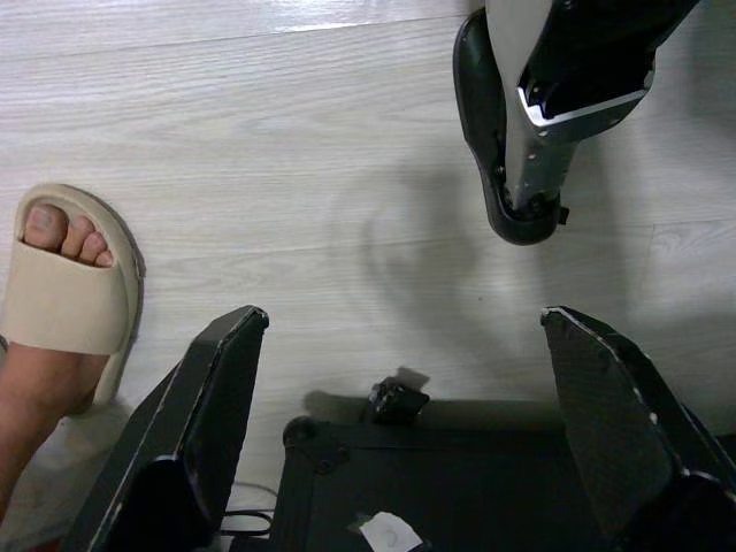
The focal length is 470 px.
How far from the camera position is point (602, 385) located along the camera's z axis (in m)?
0.084

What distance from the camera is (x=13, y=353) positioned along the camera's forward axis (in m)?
0.438

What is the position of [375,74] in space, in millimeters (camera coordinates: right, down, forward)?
(3, -168, 393)

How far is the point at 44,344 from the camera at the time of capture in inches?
17.00

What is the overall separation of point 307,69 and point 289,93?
25mm

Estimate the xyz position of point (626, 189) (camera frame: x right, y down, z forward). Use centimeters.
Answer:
(24.1, -8.1, 44.2)

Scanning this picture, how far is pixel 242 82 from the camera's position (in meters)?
0.395

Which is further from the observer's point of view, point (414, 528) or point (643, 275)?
point (643, 275)

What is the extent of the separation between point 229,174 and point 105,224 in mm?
123

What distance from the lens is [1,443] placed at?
1.393 feet

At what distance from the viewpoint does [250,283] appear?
0.469 metres

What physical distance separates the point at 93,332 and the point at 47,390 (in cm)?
7.0

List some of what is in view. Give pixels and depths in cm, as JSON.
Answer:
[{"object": "wooden floor", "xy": [289, 150], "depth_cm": 41.7}]

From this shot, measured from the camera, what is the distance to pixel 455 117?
0.408 metres

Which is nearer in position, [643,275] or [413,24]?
[413,24]

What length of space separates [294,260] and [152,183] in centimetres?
14.8

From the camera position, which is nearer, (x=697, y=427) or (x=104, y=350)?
(x=697, y=427)

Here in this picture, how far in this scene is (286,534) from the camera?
14.75 inches
